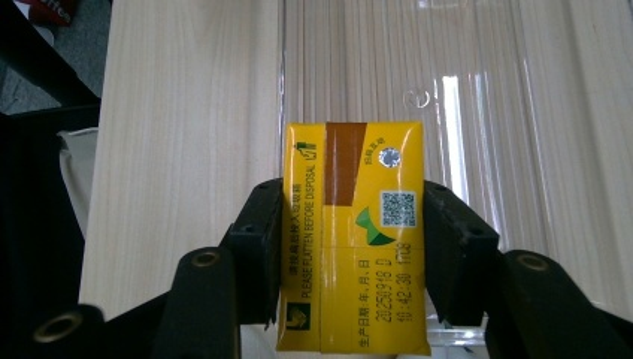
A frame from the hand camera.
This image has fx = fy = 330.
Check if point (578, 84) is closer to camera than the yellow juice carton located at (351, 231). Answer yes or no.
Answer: No
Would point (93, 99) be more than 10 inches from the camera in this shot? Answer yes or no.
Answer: Yes
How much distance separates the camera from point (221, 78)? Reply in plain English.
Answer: 8.9 inches or so.
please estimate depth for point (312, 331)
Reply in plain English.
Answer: Roughly 2.9 inches.
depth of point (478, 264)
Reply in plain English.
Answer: Estimated at 2.6 inches.
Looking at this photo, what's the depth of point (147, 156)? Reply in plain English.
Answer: Its depth is about 8.5 inches.
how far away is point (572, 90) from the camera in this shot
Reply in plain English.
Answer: Approximately 8.2 inches.
